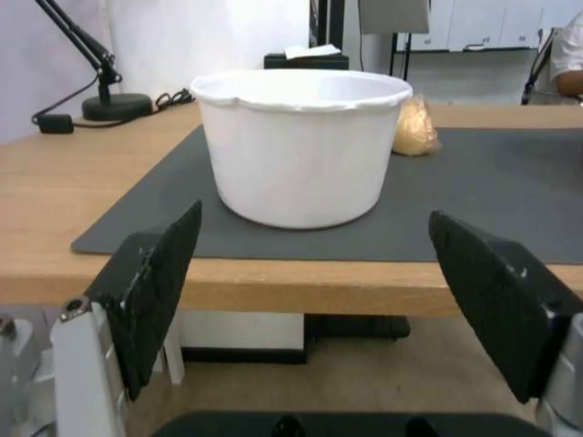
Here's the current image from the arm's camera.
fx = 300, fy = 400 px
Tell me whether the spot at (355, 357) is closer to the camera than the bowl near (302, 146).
No
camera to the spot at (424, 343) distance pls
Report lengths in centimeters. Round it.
122 cm
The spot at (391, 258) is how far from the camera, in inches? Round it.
10 in
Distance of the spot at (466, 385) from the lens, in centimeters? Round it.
108 cm
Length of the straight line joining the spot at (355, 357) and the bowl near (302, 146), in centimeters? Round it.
106 cm
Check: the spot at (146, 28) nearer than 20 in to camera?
No
